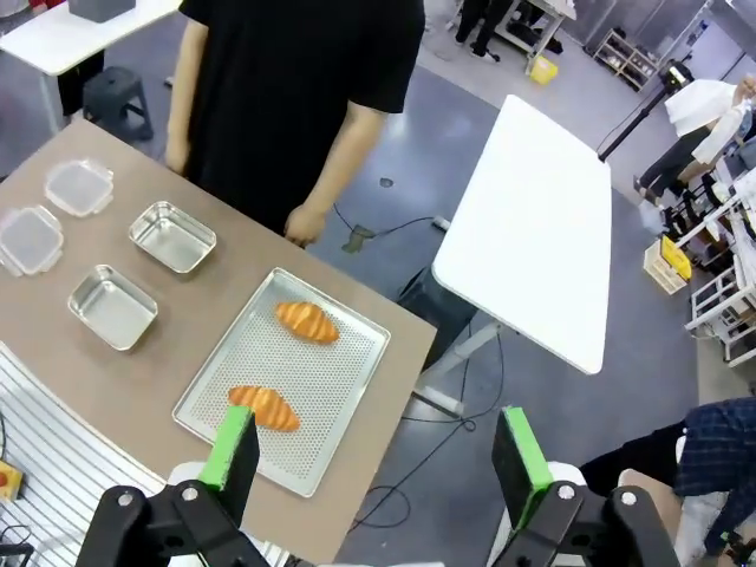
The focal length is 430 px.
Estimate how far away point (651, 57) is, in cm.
468.1
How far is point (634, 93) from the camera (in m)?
5.138
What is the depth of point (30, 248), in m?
0.760
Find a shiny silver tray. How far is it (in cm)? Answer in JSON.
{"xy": [167, 233], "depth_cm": 90.3}
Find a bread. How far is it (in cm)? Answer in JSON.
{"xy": [274, 414], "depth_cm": 76.1}
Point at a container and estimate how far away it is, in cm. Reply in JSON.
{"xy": [79, 183], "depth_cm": 87.5}
